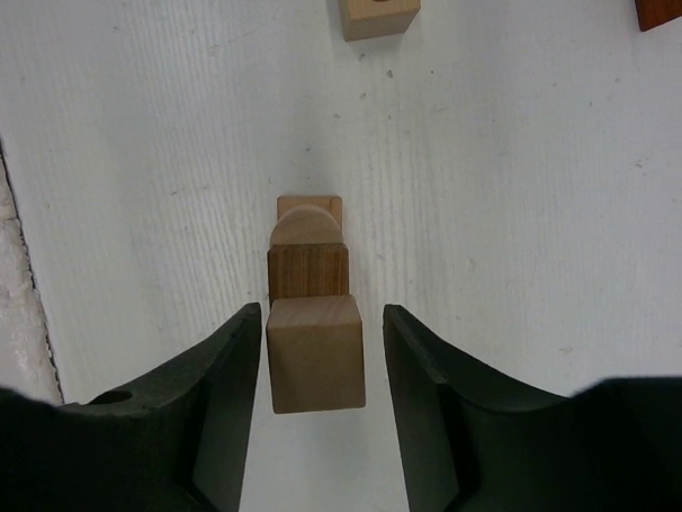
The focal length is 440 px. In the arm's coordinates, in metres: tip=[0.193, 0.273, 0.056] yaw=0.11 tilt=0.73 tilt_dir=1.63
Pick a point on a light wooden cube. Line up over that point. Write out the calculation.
Light wooden cube: pixel (315, 351)
Spot straight below the gripper: (326, 302)
Offset right in the picture ~ -0.004 m
Offset up in the picture ~ -0.011 m
Picture right, in the arm's axes = (cos(yaw), sin(yaw)) = (cos(0.11), sin(0.11)) = (0.994, 0.110)
Picture up, in the arm's axes = (-sin(yaw), cos(yaw)) = (-0.110, 0.994)
Move = offset right * picture right + offset up * picture up = -0.004 * (0.994, 0.110) + (-0.011) * (-0.110, 0.994) = (-0.003, -0.011) m
Target = tip + move = (0.193, 0.273) + (-0.003, -0.011) = (0.190, 0.262) m
Distance to move = sqrt((-0.003)**2 + (-0.011)**2) = 0.011 m
Lined up to begin with (within 0.02 m)? 0.011 < 0.02, so yes
